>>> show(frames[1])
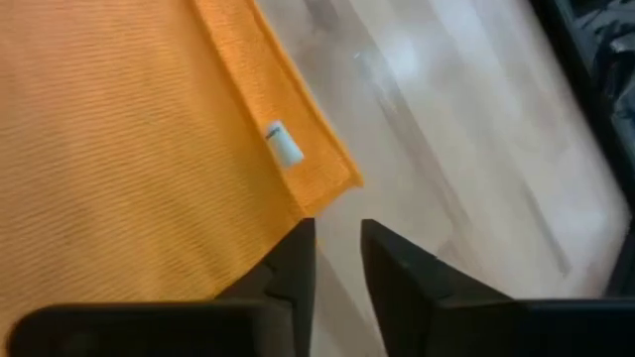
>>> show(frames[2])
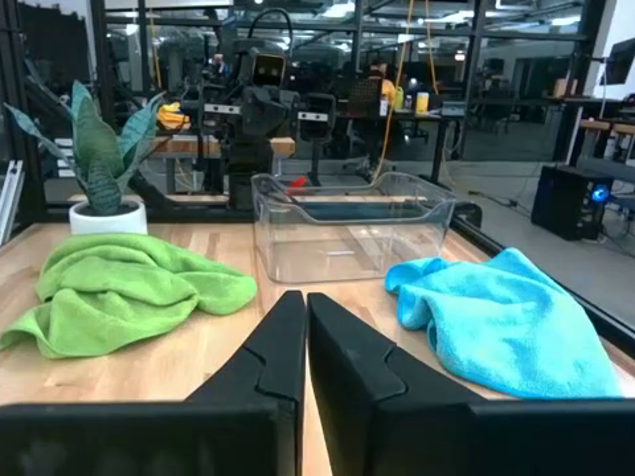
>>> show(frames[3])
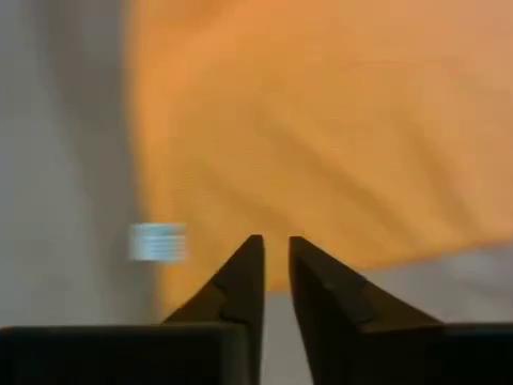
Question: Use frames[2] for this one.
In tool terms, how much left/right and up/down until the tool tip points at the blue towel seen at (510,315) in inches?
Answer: right: 8.9, down: 6.7

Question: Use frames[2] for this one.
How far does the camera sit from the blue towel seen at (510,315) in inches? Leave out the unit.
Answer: 17.1

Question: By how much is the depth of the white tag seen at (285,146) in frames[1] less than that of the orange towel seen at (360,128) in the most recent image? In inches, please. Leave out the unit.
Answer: 4.1

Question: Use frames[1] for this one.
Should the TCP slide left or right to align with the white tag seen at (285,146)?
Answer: left

